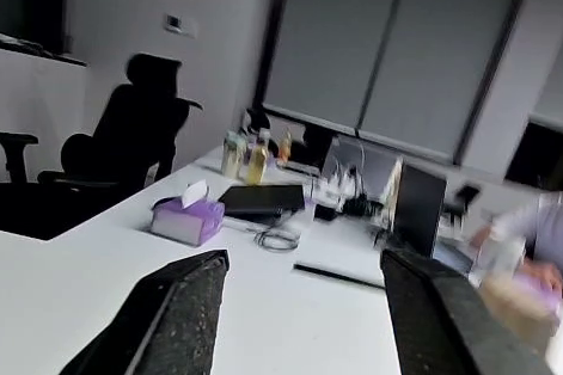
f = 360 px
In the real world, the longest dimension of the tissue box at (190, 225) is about 5in.
